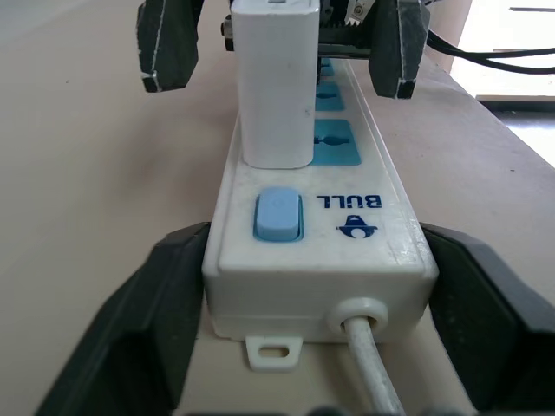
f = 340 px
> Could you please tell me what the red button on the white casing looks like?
The button is actually light blue, and it has a rounded rectangular shape.
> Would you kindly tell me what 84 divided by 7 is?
84 divided by 7 is 12.
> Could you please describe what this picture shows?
A white power strip with blue sockets and a white block-shaped plug or adapter on it lies on a pale surface, with dark gripper parts around it.
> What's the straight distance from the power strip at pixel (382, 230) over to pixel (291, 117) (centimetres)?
4.3
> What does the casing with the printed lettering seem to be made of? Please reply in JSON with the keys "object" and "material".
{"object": "casing with printed lettering", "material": "plastic"}
